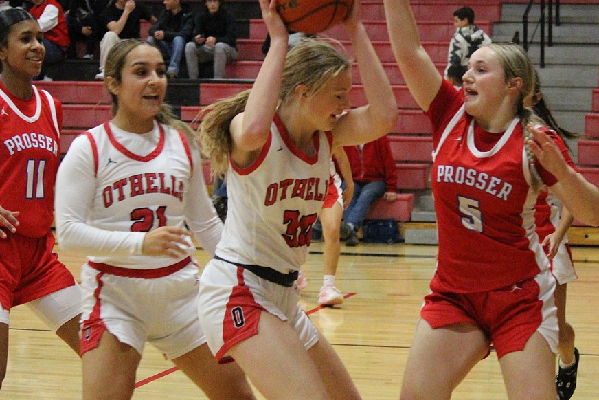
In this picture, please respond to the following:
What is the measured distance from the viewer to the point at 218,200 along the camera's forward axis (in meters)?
9.63

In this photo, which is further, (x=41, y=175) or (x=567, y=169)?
(x=41, y=175)

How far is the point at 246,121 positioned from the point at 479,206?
0.79 meters

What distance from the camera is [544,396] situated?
8.91ft

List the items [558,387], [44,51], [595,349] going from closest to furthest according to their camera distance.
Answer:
[44,51] → [558,387] → [595,349]

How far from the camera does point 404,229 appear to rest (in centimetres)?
1035

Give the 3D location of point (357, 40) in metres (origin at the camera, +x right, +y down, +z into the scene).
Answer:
(0.18, -0.48, 2.88)

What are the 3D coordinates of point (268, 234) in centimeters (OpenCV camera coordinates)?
(-9, 10, 279)

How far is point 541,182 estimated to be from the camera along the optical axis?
293cm

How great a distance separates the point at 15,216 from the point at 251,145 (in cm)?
120

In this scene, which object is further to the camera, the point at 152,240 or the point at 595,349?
the point at 595,349

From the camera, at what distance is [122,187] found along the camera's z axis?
3.03m

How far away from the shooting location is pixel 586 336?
5.96 metres

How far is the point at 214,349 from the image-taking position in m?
2.76

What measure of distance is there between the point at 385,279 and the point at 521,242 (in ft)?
16.9

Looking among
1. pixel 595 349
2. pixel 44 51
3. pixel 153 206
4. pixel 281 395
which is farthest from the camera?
pixel 595 349

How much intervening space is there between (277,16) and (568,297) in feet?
16.7

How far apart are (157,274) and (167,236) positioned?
1.05ft

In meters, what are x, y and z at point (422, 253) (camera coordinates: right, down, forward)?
(1.24, 0.54, 9.62)

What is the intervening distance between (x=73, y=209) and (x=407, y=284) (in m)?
5.19

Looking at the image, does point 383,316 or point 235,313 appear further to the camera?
point 383,316

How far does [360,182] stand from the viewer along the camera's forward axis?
1026 centimetres

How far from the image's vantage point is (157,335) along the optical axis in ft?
10.0
